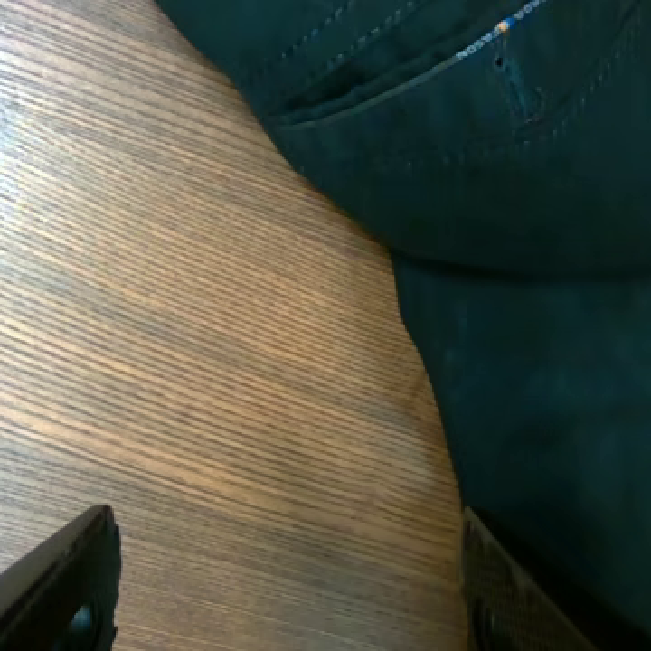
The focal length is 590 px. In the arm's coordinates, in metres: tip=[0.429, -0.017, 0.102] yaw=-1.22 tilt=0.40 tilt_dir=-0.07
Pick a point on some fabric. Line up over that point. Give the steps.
Fabric: pixel (601, 169)
Going straight down, the gripper lands at: (236, 394)
Error right in the picture ≈ 0.085 m
Error up in the picture ≈ 0.068 m
Picture right, in the arm's axes = (cos(yaw), sin(yaw)) = (cos(-1.22), sin(-1.22)) = (0.344, -0.939)
Picture up, in the arm's axes = (-sin(yaw), cos(yaw)) = (0.939, 0.344)
Move = error right × picture right + error up × picture up = 0.085 × (0.344, -0.939) + 0.068 × (0.939, 0.344) = (0.093, -0.056) m
Target = tip + move = (0.429, -0.017) + (0.093, -0.056) = (0.522, -0.073) m
Length of the move = √(0.093² + (-0.056)²) = 0.109 m
Lined up already (within 0.02 m)? 0.109 ≥ 0.02, so no
